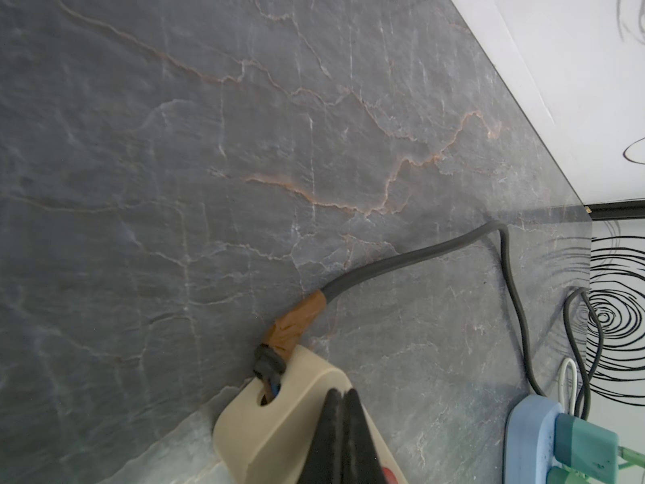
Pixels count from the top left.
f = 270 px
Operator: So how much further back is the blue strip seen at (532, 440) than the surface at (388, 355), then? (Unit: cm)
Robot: 8.2
